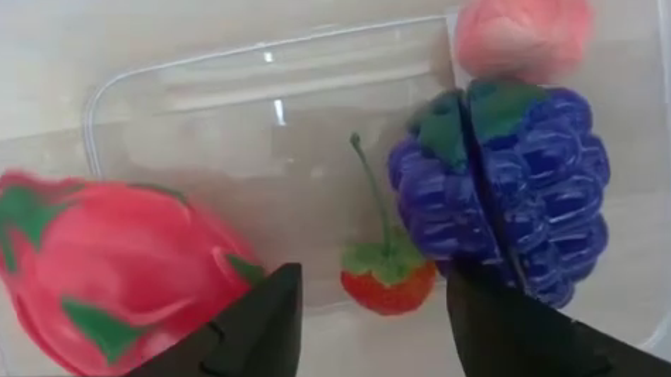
Q: Judging from the image, how far is pixel column 493, row 328 from pixel column 547, row 253? (Unit: inches)
A: approx. 1 inch
Q: Judging from the image, how far is pixel column 369, row 151 from pixel column 297, row 287? (Unit: inches)
A: approx. 2 inches
Q: Judging from the image, how far is pixel column 250, row 117 from pixel column 476, row 165? (Unit: inches)
A: approx. 3 inches
Q: For this image, determine the depth of pixel column 250, row 117. (Unit: inches)
A: approx. 5 inches
